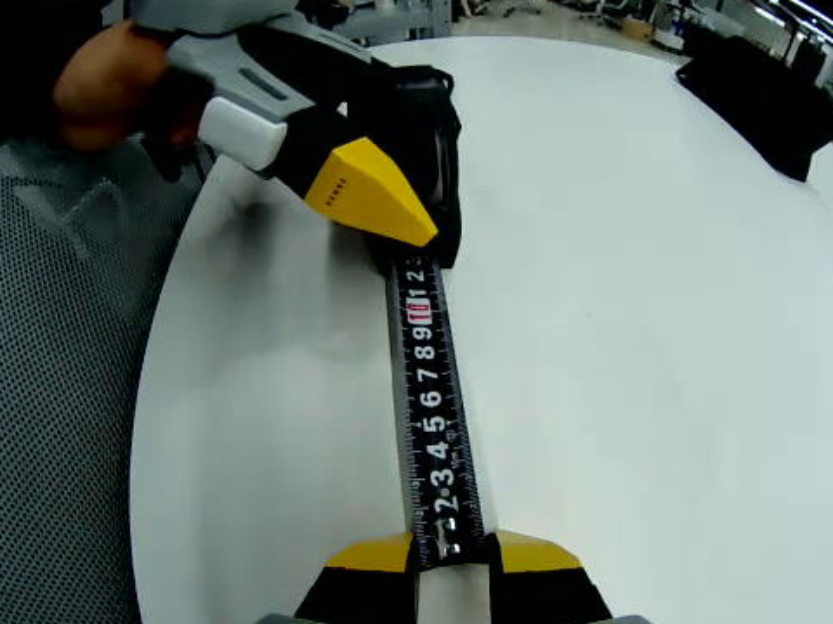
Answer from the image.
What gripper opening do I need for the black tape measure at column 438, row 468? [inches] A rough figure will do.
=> 1 in
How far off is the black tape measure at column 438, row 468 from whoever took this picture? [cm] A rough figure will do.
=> 12 cm
